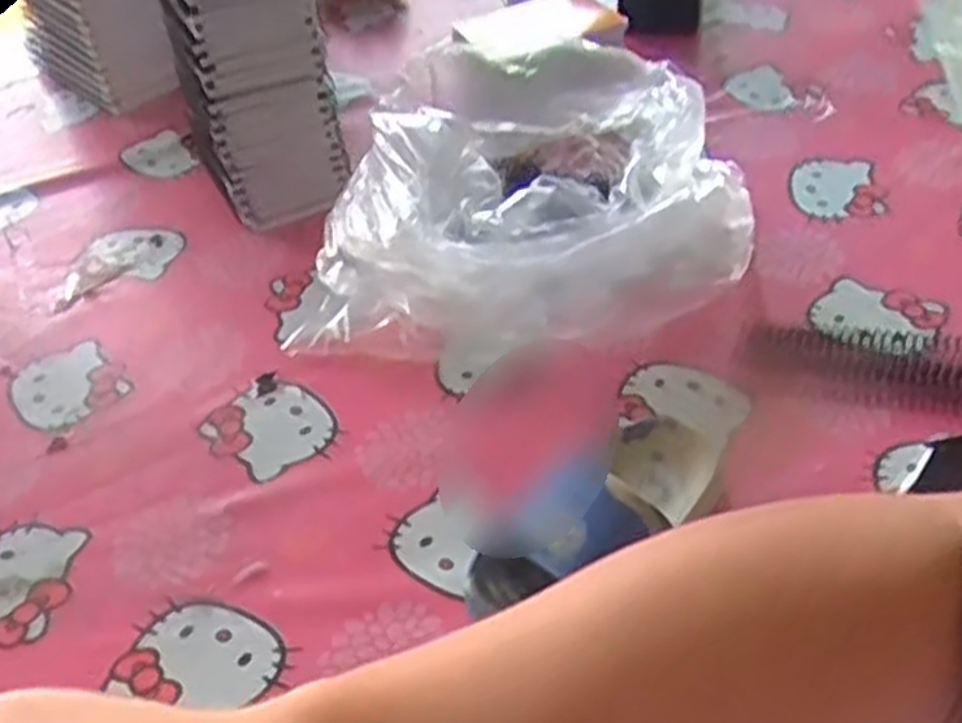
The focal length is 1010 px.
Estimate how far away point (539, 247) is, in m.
0.67
